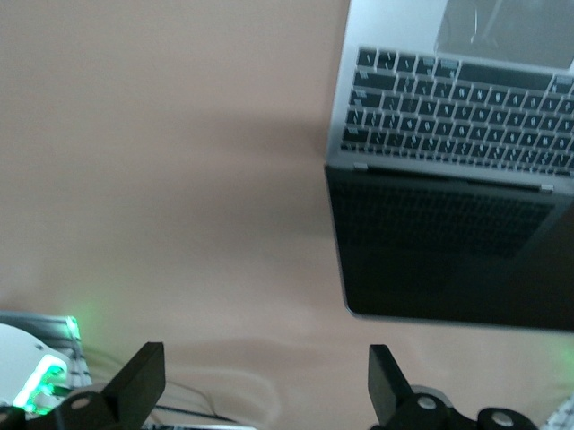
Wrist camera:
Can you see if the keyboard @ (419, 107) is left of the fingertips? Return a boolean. false
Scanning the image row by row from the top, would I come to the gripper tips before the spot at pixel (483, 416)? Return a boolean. true
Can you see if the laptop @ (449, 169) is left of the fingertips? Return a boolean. false
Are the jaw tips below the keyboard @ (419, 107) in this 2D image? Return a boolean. true
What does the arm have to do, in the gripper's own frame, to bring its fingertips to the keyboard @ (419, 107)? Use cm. right 14.0 centimetres / up 15.8 centimetres / forward 19.8 centimetres
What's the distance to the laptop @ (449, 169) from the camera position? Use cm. about 38.2 centimetres
